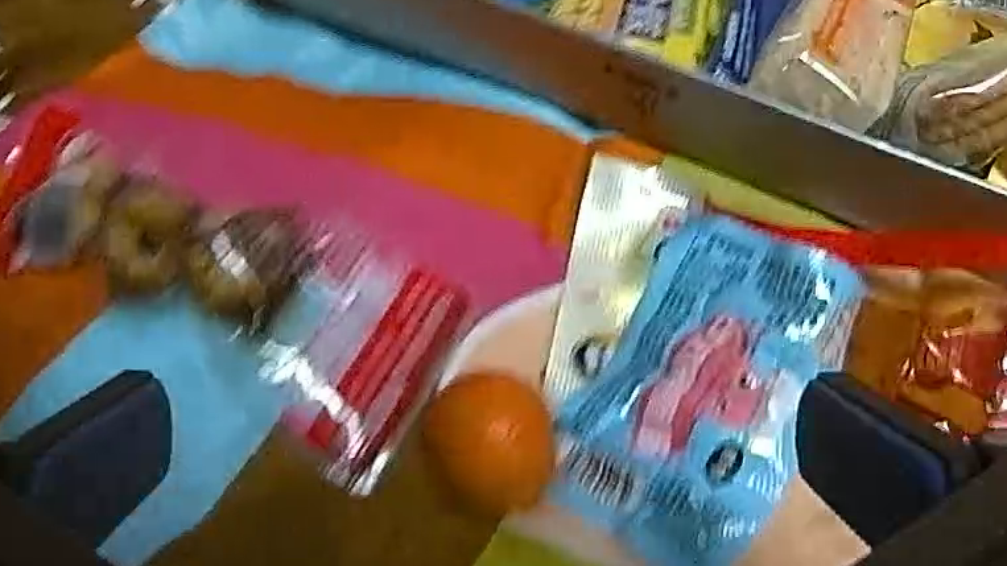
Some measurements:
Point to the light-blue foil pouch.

696,395

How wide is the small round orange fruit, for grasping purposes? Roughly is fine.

~31mm

